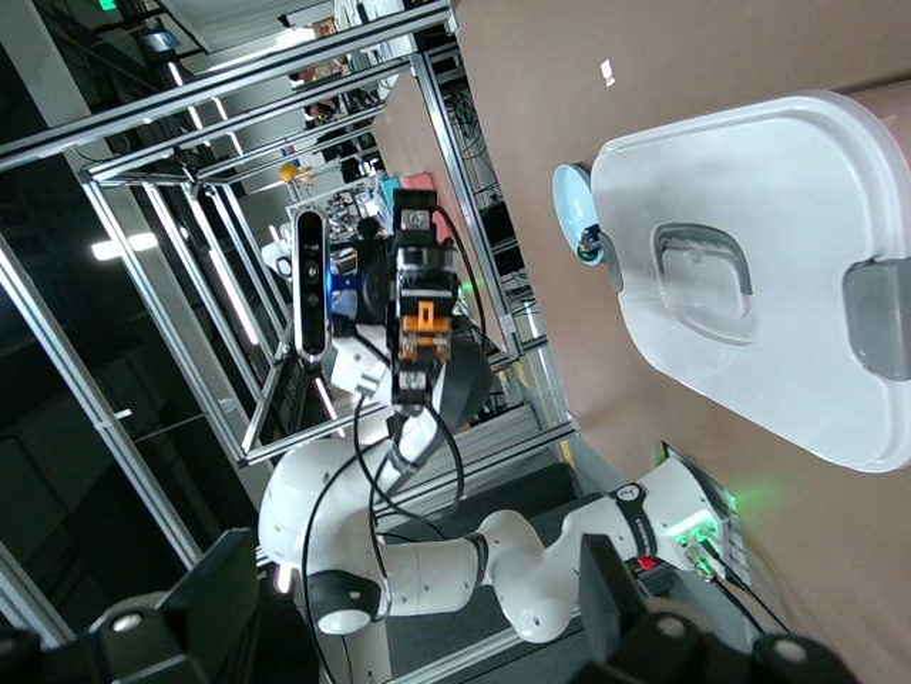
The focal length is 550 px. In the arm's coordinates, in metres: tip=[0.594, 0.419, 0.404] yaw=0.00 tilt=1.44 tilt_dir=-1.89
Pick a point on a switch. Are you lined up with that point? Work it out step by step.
Switch: at (416, 322)
Spot straight below the gripper: right of the picture
Gap right in the picture ≈ -0.120 m
Gap up in the picture ≈ -0.197 m
Picture right, in the arm's axes = (cos(yaw), sin(yaw)) = (cos(0.00), sin(0.00)) = (1.000, 0.000)
Picture up, in the arm's axes = (-sin(yaw), cos(yaw)) = (0.000, 1.000)
Move = gap right × picture right + gap up × picture up = -0.120 × (1.000, 0.000) + (-0.197) × (0.000, 1.000) = (-0.120, -0.197) m
Goal = tip + move = (0.594, 0.419) + (-0.120, -0.197) = (0.474, 0.222) m
Distance to move = √((-0.120)² + (-0.197)²) = 0.231 m
Lined up (within 0.02 m)? 0.231 ≥ 0.02, so no
